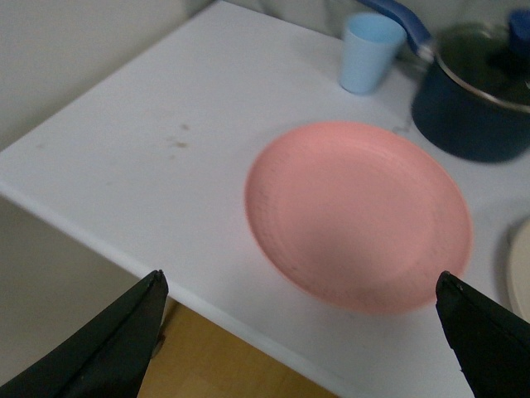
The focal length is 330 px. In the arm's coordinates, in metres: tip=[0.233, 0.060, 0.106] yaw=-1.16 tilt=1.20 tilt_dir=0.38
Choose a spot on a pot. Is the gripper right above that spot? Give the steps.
Pot: at (476, 99)
Spot straight below the gripper: (252, 392)
Offset right in the picture ≈ 0.232 m
Offset up in the picture ≈ 0.270 m
Picture right, in the arm's axes = (cos(yaw), sin(yaw)) = (cos(-1.16), sin(-1.16)) = (0.399, -0.917)
Picture up, in the arm's axes = (-sin(yaw), cos(yaw)) = (0.917, 0.399)
Move = offset right × picture right + offset up × picture up = 0.232 × (0.399, -0.917) + 0.270 × (0.917, 0.399) = (0.340, -0.105) m
Goal = tip + move = (0.233, 0.060) + (0.340, -0.105) = (0.573, -0.045) m
Length of the move = √(0.340² + (-0.105)²) = 0.356 m
Lined up (within 0.02 m)? 0.356 ≥ 0.02, so no
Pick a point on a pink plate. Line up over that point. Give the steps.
Pink plate: at (358, 214)
Spot straight below the gripper: (252, 392)
Offset right in the picture ≈ 0.110 m
Offset up in the picture ≈ 0.173 m
Picture right, in the arm's axes = (cos(yaw), sin(yaw)) = (cos(-1.16), sin(-1.16)) = (0.399, -0.917)
Picture up, in the arm's axes = (-sin(yaw), cos(yaw)) = (0.917, 0.399)
Move = offset right × picture right + offset up × picture up = 0.110 × (0.399, -0.917) + 0.173 × (0.917, 0.399) = (0.203, -0.032) m
Goal = tip + move = (0.233, 0.060) + (0.203, -0.032) = (0.436, 0.028) m
Length of the move = √(0.203² + (-0.032)²) = 0.206 m
Lined up to begin with (within 0.02 m)? 0.206 ≥ 0.02, so no
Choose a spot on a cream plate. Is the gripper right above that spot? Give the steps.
Cream plate: at (522, 265)
Spot straight below the gripper: (252, 392)
Offset right in the picture ≈ 0.270 m
Offset up in the picture ≈ 0.115 m
Picture right, in the arm's axes = (cos(yaw), sin(yaw)) = (cos(-1.16), sin(-1.16)) = (0.399, -0.917)
Picture up, in the arm's axes = (-sin(yaw), cos(yaw)) = (0.917, 0.399)
Move = offset right × picture right + offset up × picture up = 0.270 × (0.399, -0.917) + 0.115 × (0.917, 0.399) = (0.213, -0.202) m
Goal = tip + move = (0.233, 0.060) + (0.213, -0.202) = (0.446, -0.142) m
Length of the move = √(0.213² + (-0.202)²) = 0.294 m
Lined up (within 0.02 m)? 0.294 ≥ 0.02, so no
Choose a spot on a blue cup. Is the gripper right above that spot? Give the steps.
Blue cup: at (370, 51)
Spot straight below the gripper: (252, 392)
Offset right in the picture ≈ 0.135 m
Offset up in the picture ≈ 0.373 m
Picture right, in the arm's axes = (cos(yaw), sin(yaw)) = (cos(-1.16), sin(-1.16)) = (0.399, -0.917)
Picture up, in the arm's axes = (-sin(yaw), cos(yaw)) = (0.917, 0.399)
Move = offset right × picture right + offset up × picture up = 0.135 × (0.399, -0.917) + 0.373 × (0.917, 0.399) = (0.396, 0.025) m
Goal = tip + move = (0.233, 0.060) + (0.396, 0.025) = (0.629, 0.085) m
Length of the move = √(0.396² + 0.025²) = 0.397 m
Lined up (within 0.02 m)? 0.397 ≥ 0.02, so no
